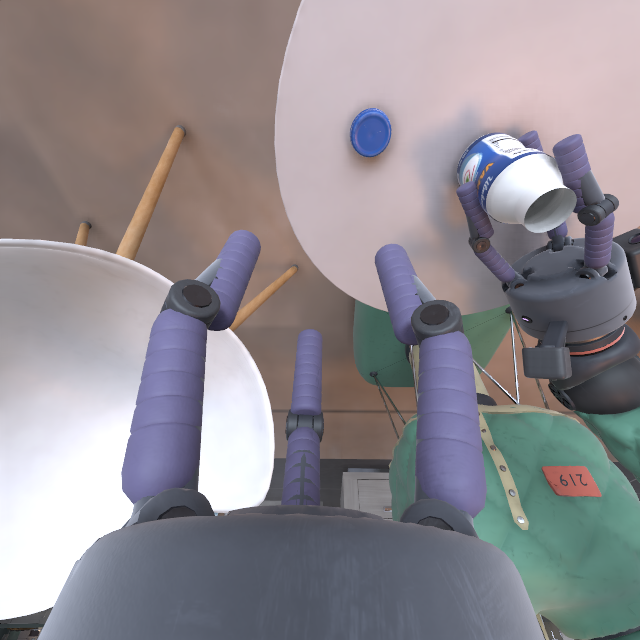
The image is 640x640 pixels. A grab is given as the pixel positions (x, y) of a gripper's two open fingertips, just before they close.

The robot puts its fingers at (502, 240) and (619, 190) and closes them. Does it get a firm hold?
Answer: Yes

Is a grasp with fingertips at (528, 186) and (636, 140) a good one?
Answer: No

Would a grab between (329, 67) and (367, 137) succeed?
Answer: No

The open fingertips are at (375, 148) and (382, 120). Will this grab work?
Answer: No

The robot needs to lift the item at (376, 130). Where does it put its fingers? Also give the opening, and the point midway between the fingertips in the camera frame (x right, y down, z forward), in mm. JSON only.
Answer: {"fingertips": [[342, 154], [400, 108]], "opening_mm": 54, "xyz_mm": [41, -154, 234]}

